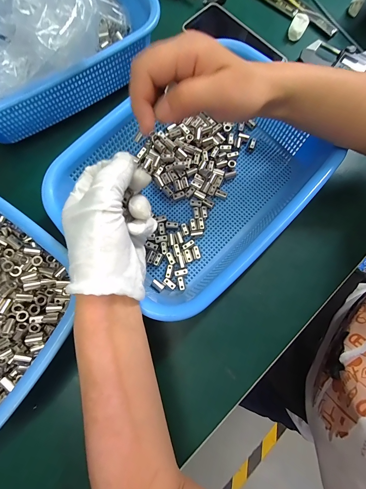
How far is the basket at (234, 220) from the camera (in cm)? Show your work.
Edge pixels: (315, 137), (143, 313)
Actual size ≈ 27.7 cm
Size in pixels = √((315 − 143)² + (313 − 137)²) = 246 px
Focal length ≈ 240 px
Distance from the camera = focal length × actual size / size in pixels = 240 × 27.7 / 246 = 27.0 cm
